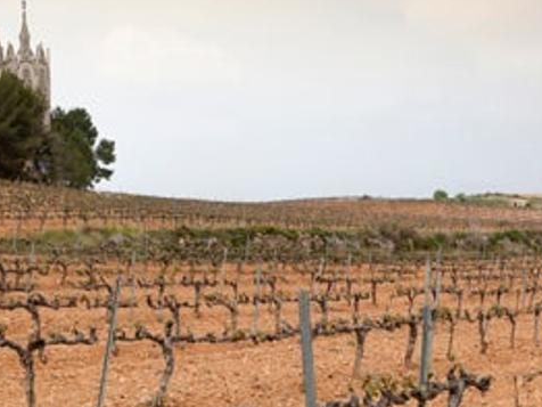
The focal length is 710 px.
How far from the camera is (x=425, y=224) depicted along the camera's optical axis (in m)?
62.4

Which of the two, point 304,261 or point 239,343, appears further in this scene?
point 304,261

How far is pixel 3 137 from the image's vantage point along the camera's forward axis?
2499 inches

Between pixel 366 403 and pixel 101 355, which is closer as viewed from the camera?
pixel 366 403

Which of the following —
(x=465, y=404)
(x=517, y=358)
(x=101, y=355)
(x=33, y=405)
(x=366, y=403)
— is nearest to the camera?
(x=366, y=403)

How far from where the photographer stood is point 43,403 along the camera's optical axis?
10676 millimetres

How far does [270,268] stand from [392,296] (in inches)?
293

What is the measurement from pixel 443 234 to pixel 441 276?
73.5 feet

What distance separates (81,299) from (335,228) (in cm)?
3225

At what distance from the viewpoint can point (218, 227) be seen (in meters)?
43.8

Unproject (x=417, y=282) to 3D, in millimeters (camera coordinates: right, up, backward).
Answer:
(6647, -3627, -32123)

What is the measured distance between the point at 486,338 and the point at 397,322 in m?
6.31

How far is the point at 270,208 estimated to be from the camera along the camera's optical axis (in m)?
70.0

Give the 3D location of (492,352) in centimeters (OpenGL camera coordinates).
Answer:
(574, -390, -1823)

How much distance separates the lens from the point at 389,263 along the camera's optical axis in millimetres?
39125

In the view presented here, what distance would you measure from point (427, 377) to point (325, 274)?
23.8 metres

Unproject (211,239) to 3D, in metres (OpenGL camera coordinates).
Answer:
(-3.38, -2.11, -39.57)

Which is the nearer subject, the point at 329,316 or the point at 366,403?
the point at 366,403

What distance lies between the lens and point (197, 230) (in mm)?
41298

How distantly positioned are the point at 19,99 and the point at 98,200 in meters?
19.8

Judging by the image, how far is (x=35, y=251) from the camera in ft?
101

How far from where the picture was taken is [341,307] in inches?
972

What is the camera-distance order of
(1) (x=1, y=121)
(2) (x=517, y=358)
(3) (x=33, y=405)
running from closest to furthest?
(3) (x=33, y=405), (2) (x=517, y=358), (1) (x=1, y=121)
